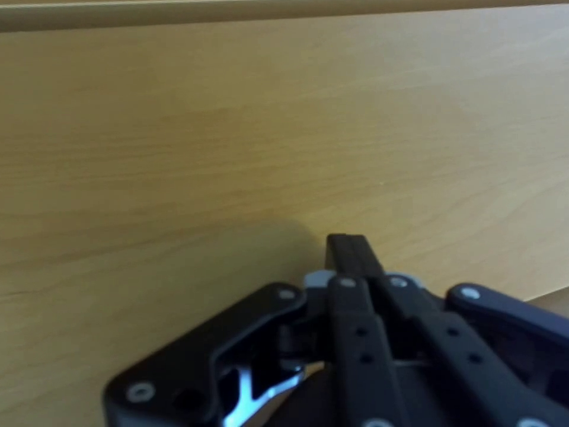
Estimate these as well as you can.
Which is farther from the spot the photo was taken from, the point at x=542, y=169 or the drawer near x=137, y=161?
The point at x=542, y=169

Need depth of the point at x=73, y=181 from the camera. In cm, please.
16.3 cm

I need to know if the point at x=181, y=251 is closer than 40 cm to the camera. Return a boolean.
True

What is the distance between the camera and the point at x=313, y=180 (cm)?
19.6 cm

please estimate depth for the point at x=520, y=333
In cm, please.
10.9 cm

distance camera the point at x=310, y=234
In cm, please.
19.1 cm

